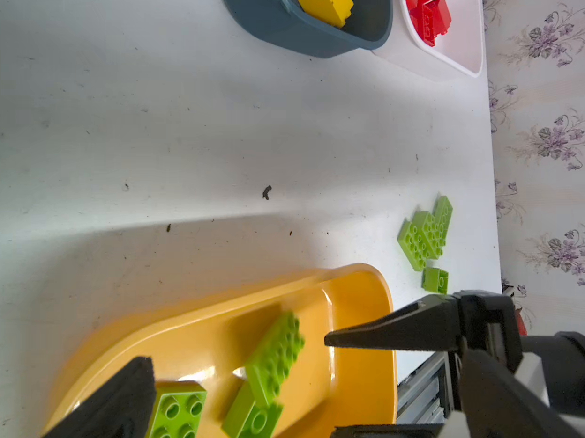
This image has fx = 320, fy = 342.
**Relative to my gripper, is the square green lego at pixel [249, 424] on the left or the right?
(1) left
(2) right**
(1) left

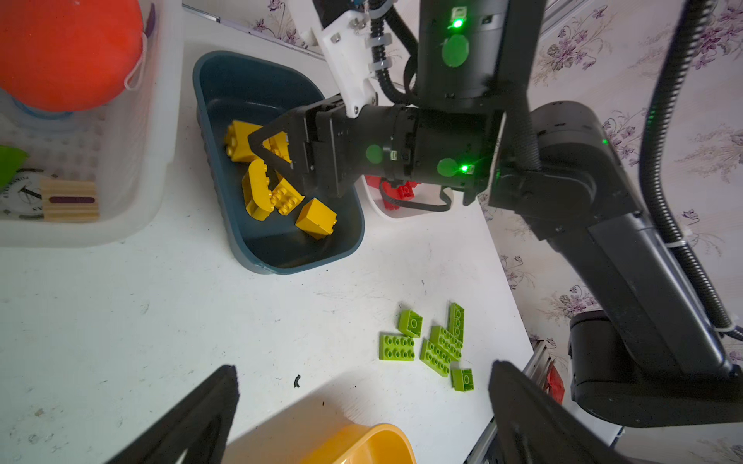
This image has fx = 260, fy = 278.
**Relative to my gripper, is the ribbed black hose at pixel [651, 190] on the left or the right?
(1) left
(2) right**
(2) right

